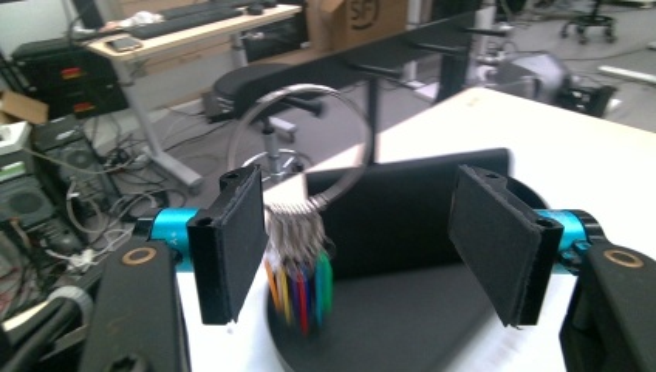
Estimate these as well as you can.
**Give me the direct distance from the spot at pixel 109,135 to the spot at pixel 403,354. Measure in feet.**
7.1

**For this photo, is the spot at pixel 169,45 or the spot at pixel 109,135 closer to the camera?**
spot at pixel 169,45

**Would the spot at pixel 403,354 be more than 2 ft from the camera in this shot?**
no

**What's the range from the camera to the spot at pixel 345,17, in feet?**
7.3

